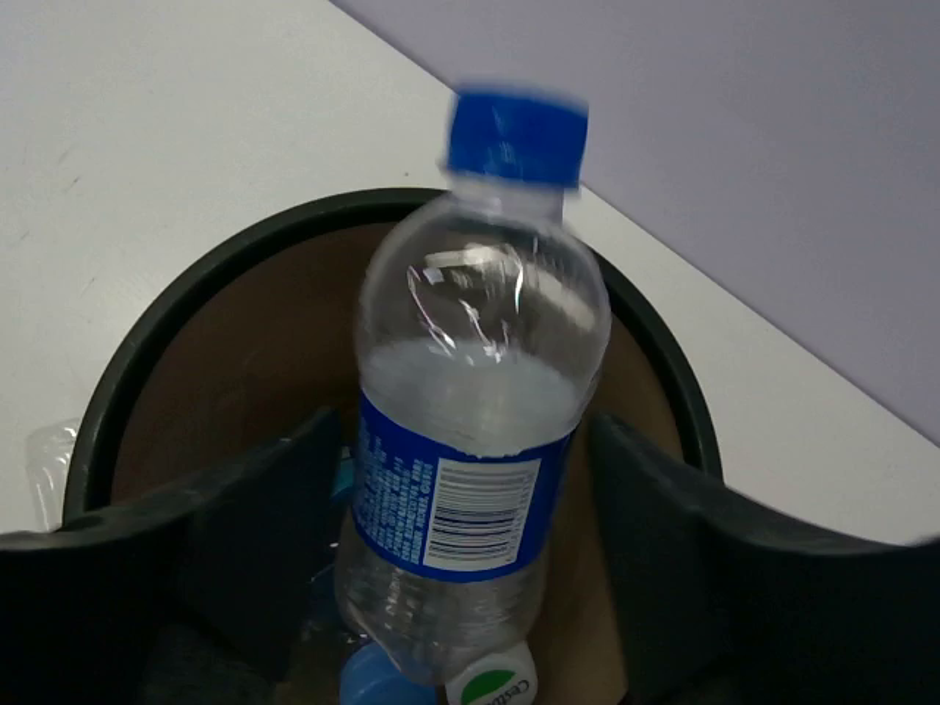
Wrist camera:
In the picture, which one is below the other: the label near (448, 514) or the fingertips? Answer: the label near (448, 514)
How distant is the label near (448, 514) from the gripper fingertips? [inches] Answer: 0.9in
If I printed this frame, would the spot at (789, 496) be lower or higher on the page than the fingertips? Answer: lower
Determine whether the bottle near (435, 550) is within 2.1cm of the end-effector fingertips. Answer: nope
